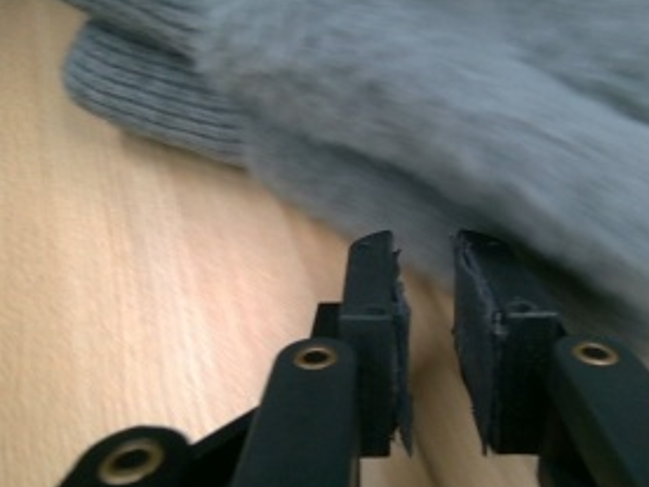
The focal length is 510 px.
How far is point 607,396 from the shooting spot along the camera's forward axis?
0.06m

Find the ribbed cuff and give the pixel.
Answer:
(137, 85)

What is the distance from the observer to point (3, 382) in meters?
0.14

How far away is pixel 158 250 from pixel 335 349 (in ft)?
0.33

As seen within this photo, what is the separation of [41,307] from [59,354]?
0.055 ft

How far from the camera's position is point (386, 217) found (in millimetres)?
126

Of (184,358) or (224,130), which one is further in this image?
(224,130)

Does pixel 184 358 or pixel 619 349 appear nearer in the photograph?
pixel 619 349

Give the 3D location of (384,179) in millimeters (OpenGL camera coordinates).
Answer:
(15, 16, -125)

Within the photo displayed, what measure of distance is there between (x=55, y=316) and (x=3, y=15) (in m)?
0.15

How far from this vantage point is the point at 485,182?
85 millimetres

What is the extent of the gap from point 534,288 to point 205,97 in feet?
0.39

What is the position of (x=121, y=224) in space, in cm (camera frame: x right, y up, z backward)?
(-6.0, 0.6, -16.2)

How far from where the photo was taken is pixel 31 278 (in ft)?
0.52

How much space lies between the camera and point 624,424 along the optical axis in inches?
2.09

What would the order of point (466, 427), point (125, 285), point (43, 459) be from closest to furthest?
point (466, 427)
point (43, 459)
point (125, 285)

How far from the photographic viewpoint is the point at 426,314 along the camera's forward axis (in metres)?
0.12

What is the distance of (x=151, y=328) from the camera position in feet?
0.47
